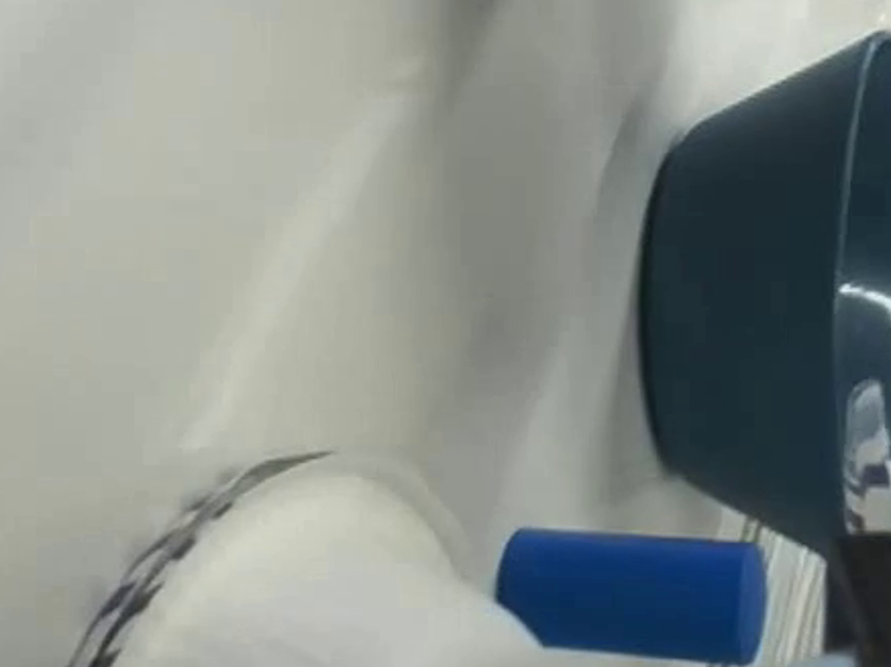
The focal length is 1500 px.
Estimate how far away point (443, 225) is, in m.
0.327
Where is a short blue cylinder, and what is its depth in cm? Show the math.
Location: (633, 590)
Endpoints: (496, 587), (765, 606)
Span in pixels = sqrt((765 - 496)^2 + (606 - 587)^2) = 270 px
Physical span: about 6.5 cm
Distance = focal length * physical span / span in pixels = 1500 * 6.5 / 270 = 36.1 cm
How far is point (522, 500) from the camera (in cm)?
38.2
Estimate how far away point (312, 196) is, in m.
0.275
